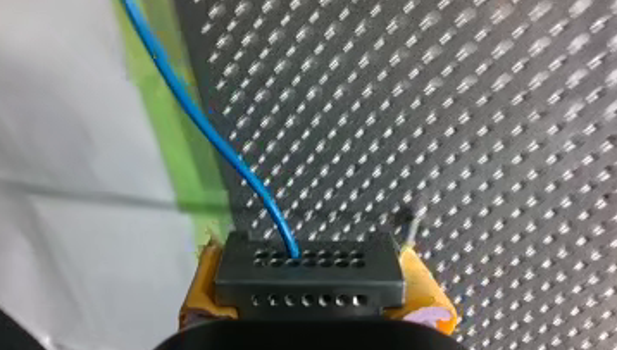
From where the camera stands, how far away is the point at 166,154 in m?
0.429

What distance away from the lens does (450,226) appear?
0.372m

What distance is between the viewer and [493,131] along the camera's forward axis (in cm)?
33.2

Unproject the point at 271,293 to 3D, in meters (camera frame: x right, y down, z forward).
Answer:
(-0.008, 0.026, 0.111)

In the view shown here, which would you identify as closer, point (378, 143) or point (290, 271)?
point (290, 271)

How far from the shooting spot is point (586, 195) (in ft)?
1.085

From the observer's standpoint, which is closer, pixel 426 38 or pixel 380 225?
pixel 426 38

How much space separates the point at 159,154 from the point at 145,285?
0.545 ft

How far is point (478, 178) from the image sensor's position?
349 millimetres

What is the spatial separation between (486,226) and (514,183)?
38 mm

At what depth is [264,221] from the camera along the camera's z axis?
426 mm

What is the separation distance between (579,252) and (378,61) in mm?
186

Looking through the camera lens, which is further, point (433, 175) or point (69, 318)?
point (69, 318)

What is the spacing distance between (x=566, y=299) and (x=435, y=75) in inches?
7.44

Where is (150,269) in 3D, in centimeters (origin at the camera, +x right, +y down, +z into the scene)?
(-15.6, 9.4, 50.9)

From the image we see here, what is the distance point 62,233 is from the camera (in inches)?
20.98

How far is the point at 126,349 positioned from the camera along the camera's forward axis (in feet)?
1.968

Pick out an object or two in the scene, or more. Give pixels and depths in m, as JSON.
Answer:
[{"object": "connector", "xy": [312, 264], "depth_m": 0.118}]
